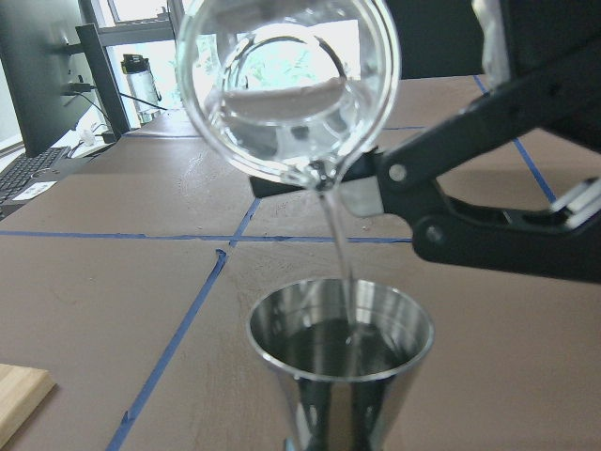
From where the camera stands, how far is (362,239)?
52.9cm

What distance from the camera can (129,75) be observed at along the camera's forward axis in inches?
47.16

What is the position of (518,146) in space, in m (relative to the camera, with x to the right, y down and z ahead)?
(0.360, -0.135, 0.720)

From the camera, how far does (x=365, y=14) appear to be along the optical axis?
0.391 ft

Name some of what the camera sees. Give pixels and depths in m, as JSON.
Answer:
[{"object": "jigger", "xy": [340, 343], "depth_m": 0.204}, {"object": "cup", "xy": [286, 89], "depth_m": 0.131}]

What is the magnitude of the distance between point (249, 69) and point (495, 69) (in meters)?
0.069

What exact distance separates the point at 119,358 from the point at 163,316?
0.198 ft

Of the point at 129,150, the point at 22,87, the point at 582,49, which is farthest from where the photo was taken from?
the point at 129,150

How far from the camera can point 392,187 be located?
0.128 meters

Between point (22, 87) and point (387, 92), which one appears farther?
point (22, 87)

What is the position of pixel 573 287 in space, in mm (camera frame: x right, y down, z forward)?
(262, 58, 418)

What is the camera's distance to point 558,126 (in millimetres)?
115

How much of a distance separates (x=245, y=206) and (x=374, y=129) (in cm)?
52.3

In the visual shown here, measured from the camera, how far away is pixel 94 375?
0.386 m

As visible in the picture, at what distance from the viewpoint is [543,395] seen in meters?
0.323

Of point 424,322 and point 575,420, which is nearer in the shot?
point 424,322

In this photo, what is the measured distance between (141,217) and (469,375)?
1.606 feet

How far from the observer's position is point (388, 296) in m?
0.206
